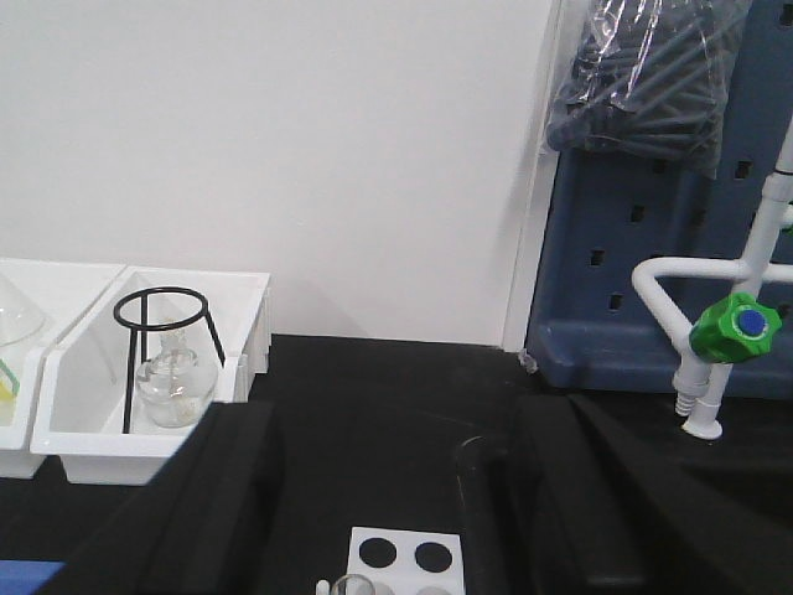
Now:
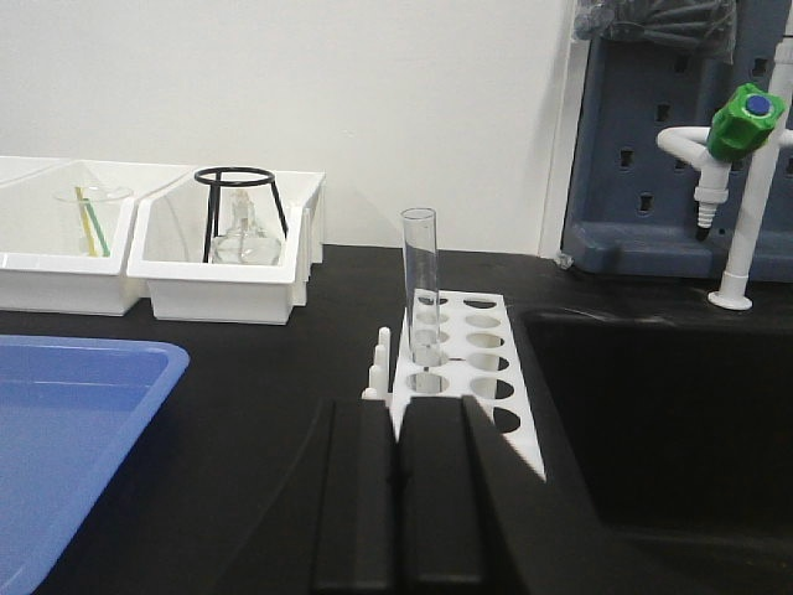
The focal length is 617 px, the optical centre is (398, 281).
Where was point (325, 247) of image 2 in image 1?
[274, 339]
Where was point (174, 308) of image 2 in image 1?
[88, 474]
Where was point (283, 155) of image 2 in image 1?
[225, 243]
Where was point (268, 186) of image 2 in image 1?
[202, 320]
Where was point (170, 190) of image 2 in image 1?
[85, 325]
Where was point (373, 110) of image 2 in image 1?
[324, 199]
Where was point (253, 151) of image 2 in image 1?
[190, 238]
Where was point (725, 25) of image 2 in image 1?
[711, 141]
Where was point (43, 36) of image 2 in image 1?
out of view
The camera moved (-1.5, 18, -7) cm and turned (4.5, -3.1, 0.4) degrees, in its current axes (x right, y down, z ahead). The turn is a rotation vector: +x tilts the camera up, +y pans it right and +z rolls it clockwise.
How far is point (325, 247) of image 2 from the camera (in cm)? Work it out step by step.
Match in image 1: (274, 339)
Lens distortion: small
With the camera's turn undone = (274, 339) rotated by (-4.5, 3.1, -0.4) degrees = (308, 388)
Parallax in y = 388 - 247 = 141 px
Pixels from centre = 388 - 281 = 107 px
Depth = (focal length · move down - pixels from centre · move ahead) / parallax = (617 · 18 - 107 · (-7)) / 141 = (11106 - (-749)) / 141 = 11855 / 141 = 84.1 cm
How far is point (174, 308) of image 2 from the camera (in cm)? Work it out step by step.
Match in image 1: (88, 474)
Lens distortion: small
With the camera's turn undone = (88, 474) rotated by (-4.5, 3.1, -0.4) degrees = (122, 525)
Parallax in y = 525 - 308 = 217 px
Pixels from centre = 525 - 281 = 244 px
Depth = (focal length · move down - pixels from centre · move ahead) / parallax = (617 · 18 - 244 · (-7)) / 217 = (11106 - (-1708)) / 217 = 12814 / 217 = 59.1 cm
